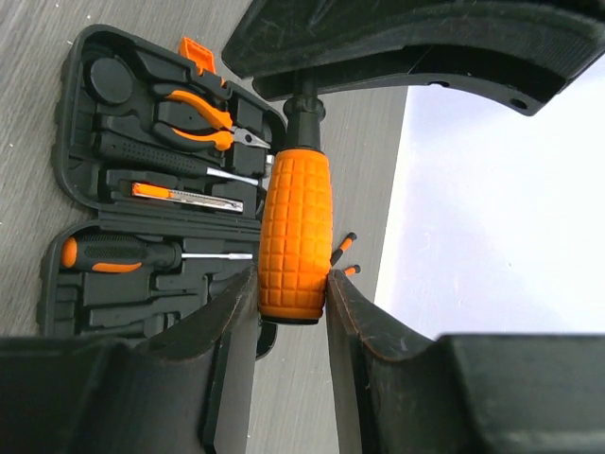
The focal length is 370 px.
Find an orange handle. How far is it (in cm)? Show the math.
Location: (297, 218)
Edge pixels: (291, 323), (301, 149)
Apparent span = √((301 - 291)² + (323 - 149)²) = 174 px
Actual span ≈ 6.3 cm
Depth = focal length · actual span / apparent span = 370 · 6.3 / 174 = 13.4 cm
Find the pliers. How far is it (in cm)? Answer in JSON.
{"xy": [221, 139], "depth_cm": 38.1}
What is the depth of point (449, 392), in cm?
3.3
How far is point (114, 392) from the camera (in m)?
0.035
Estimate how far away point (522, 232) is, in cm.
66.6
